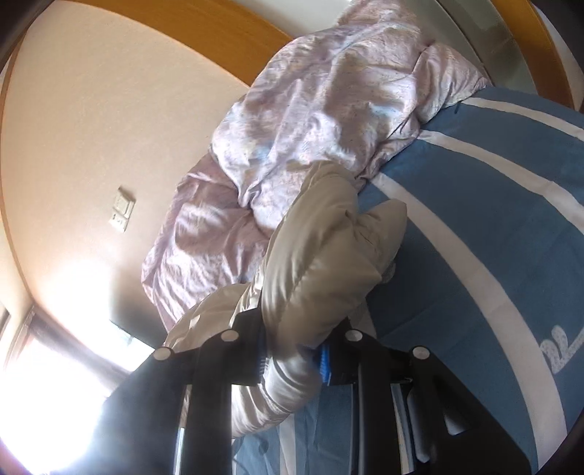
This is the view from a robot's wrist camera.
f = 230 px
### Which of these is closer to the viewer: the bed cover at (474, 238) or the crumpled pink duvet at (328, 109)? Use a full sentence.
Of the crumpled pink duvet at (328, 109) and the bed cover at (474, 238), the one nearer the lens is the bed cover.

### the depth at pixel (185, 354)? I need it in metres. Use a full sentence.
The distance between the lens and pixel (185, 354) is 0.069 m.

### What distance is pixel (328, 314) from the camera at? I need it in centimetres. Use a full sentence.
Seen from the camera, pixel (328, 314) lies at a depth of 8.4 cm.

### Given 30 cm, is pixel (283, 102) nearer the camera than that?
no

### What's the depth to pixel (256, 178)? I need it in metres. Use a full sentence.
Pixel (256, 178) has a depth from the camera of 0.452 m.

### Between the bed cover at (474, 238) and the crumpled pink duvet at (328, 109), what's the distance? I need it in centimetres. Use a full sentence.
A straight line from the bed cover at (474, 238) to the crumpled pink duvet at (328, 109) would be 28.7 cm long.

